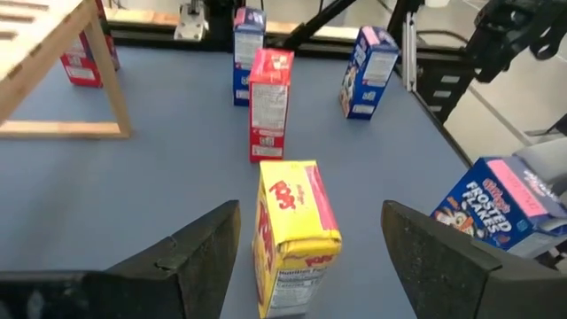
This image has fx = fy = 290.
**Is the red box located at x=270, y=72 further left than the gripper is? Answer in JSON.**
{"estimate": true}

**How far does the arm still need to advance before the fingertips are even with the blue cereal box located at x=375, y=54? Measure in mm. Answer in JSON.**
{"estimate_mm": 313}

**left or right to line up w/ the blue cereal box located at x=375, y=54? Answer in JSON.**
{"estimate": "right"}

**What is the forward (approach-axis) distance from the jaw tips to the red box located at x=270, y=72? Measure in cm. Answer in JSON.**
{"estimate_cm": 20.8}

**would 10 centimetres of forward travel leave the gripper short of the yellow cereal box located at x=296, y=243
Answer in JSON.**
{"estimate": false}

